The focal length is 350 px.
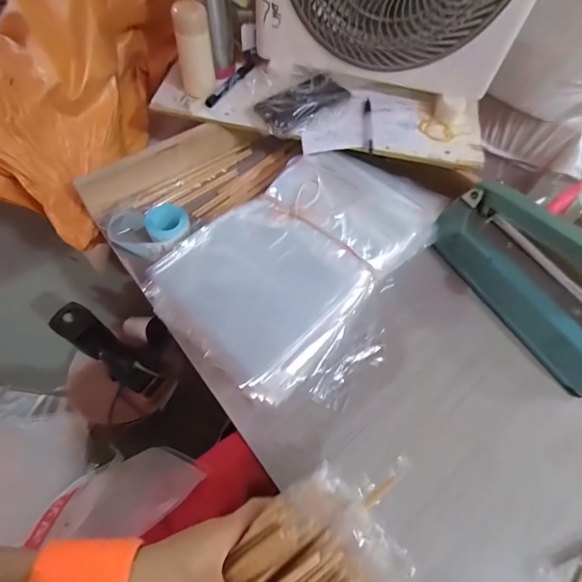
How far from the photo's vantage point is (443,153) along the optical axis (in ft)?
1.856

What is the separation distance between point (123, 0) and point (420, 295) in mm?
688

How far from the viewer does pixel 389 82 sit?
2.128 ft

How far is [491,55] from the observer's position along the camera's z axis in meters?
0.542

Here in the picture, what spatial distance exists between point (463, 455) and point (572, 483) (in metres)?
0.130

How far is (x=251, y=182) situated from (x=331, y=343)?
0.332 m

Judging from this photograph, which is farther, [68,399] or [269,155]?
[68,399]

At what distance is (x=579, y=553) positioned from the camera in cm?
37.8

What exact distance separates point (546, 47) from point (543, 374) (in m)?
0.623

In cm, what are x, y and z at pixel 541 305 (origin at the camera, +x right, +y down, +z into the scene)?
(33.1, 2.0, 46.6)

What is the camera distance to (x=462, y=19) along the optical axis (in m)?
0.497

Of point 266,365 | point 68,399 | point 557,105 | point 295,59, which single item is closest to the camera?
point 266,365

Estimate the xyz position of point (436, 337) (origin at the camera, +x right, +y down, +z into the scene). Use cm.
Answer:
(20.4, 6.6, 49.6)

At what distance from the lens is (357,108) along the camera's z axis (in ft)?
1.971

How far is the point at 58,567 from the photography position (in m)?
0.279

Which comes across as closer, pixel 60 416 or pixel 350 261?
pixel 350 261

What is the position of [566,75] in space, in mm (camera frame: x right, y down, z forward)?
(529, -413, 679)

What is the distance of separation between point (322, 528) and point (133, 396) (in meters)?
0.633

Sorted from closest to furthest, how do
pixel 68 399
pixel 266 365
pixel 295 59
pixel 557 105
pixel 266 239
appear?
1. pixel 266 365
2. pixel 266 239
3. pixel 295 59
4. pixel 557 105
5. pixel 68 399

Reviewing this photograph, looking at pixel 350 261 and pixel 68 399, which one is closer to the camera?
pixel 350 261

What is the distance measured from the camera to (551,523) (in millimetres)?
393

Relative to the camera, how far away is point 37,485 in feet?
2.687

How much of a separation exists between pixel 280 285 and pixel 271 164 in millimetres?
296
